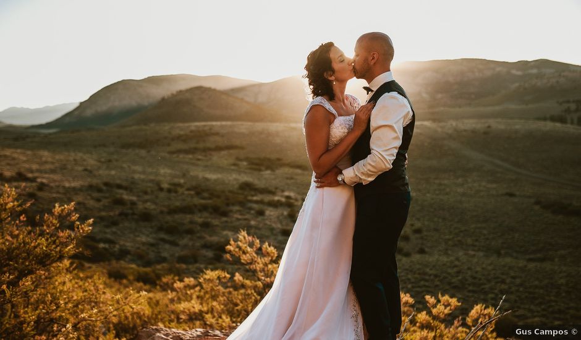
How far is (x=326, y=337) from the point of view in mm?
3176

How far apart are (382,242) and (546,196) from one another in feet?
91.7

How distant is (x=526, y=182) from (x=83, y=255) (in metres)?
31.3

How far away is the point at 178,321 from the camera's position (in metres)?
6.18

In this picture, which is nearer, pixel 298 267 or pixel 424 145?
pixel 298 267

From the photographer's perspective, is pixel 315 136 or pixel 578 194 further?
pixel 578 194

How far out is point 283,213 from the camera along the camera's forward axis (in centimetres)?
2139

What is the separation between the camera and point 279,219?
20312 millimetres

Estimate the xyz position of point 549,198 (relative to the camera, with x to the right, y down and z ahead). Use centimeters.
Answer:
(1673, 181, 2545)

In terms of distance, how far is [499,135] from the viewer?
167 ft

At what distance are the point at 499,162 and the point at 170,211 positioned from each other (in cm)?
3423

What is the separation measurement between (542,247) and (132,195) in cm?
1985

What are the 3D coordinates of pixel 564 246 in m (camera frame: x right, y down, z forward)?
(11.44, 3.22, 16.50)

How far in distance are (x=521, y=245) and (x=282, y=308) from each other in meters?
16.8

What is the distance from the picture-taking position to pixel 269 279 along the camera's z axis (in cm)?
635

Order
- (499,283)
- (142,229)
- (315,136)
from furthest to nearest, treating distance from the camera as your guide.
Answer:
(142,229) > (499,283) > (315,136)

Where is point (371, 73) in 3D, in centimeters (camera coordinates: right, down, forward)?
(66, -79, 325)

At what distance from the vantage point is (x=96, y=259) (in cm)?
1286

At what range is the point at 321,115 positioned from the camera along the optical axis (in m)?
3.28

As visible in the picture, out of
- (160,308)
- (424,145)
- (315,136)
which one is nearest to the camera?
(315,136)

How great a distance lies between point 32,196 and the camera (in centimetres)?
1788

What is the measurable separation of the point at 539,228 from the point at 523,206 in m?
4.61

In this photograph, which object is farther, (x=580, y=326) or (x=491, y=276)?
(x=491, y=276)
